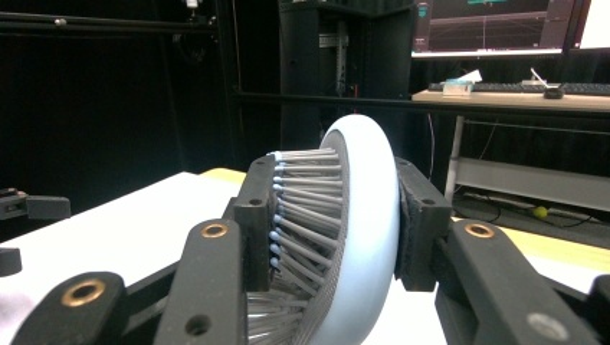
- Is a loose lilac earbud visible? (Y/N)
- N.
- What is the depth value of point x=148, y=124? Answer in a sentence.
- I'd say 1.362m.
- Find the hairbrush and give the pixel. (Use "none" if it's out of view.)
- x=363, y=216
